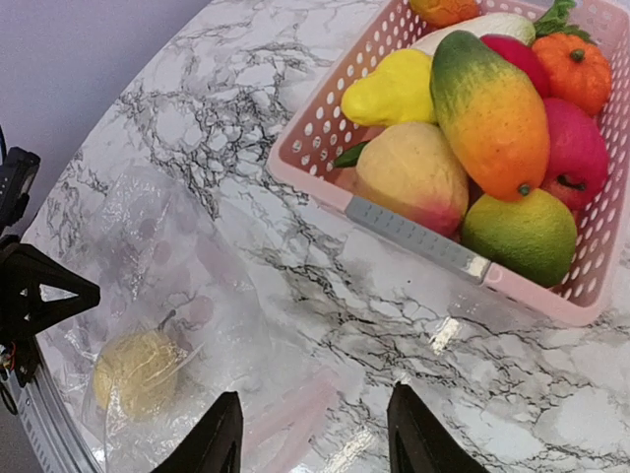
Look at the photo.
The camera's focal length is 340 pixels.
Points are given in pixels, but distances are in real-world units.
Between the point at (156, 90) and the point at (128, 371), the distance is 0.397 metres.
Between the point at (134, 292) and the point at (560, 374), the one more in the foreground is the point at (560, 374).
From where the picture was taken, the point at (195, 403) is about 0.254 metres away.
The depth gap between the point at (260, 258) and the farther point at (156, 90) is 0.159 metres.
